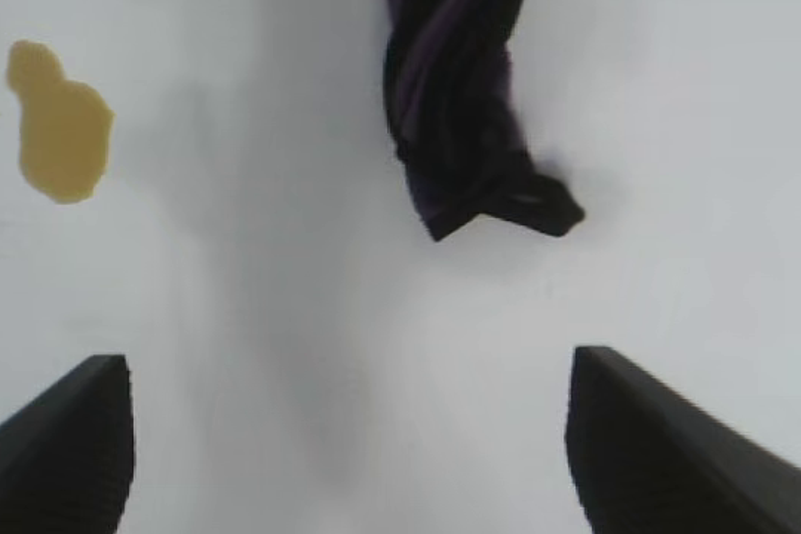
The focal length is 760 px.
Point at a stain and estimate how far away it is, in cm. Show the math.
Location: (66, 116)
Edges: (54, 53), (76, 201)
Span in the image = √((76 − 54)² + (201 − 53)²) = 150 px
Actual span ≈ 6.7 cm
Depth = focal length × actual span / span in the image = 760 × 6.7 / 150 = 33.9 cm
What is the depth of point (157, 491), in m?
0.34
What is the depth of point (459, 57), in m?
0.23
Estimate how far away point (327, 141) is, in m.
0.29
